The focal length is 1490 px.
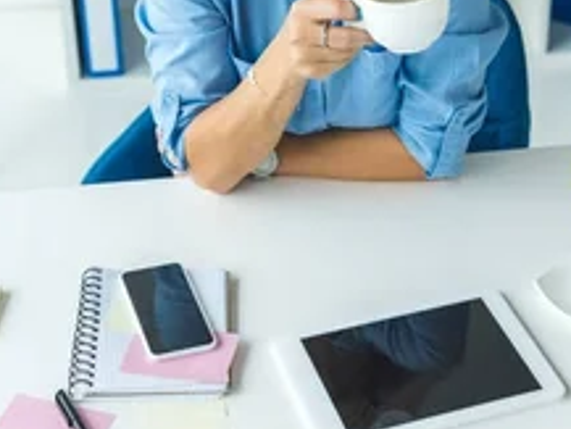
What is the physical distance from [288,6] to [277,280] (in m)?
0.39

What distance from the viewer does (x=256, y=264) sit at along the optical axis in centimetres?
172

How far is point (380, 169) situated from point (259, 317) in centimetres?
30

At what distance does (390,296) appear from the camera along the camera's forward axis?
1.66m

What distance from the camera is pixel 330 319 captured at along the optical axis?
1.63 m

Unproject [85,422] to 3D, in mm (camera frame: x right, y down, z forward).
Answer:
(-198, 206, 1514)

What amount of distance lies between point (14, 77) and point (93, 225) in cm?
169

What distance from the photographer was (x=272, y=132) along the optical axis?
1.76 m

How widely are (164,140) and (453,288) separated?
428 millimetres

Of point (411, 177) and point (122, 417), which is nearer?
point (122, 417)

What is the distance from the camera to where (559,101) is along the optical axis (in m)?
3.29

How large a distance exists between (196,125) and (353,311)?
327 mm

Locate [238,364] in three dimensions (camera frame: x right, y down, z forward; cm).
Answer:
(-5, 16, 158)

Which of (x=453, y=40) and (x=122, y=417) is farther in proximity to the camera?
(x=453, y=40)

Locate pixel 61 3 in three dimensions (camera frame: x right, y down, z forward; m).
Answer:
(-0.48, -0.46, 3.25)

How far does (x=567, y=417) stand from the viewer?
1.50 metres

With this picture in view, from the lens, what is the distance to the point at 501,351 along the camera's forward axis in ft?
5.15

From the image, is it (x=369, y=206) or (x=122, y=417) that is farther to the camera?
(x=369, y=206)

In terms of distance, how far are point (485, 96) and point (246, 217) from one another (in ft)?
1.28

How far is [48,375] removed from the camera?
5.15 ft

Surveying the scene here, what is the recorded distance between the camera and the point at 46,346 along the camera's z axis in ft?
5.28
